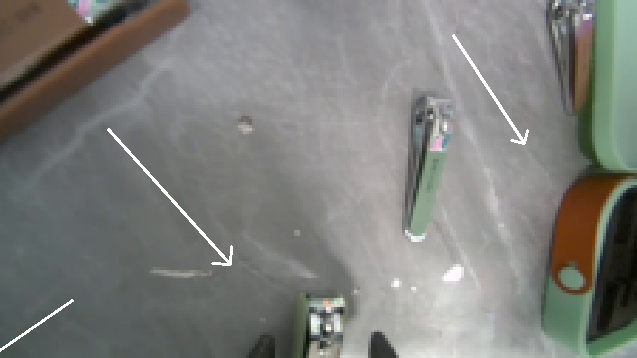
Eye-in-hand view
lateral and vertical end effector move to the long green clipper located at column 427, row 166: right 4.4 centimetres, then up 5.6 centimetres
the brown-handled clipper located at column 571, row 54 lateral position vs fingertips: right 12.9 centimetres
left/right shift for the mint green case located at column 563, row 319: right 14.6 centimetres
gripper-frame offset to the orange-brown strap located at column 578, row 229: right 14.5 centimetres, then up 1.6 centimetres, then forward 5.5 centimetres
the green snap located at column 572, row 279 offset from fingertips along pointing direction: 4.5 centimetres
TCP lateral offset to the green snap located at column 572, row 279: right 14.4 centimetres
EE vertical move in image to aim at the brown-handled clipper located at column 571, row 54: up
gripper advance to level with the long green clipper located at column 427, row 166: 3.8 centimetres
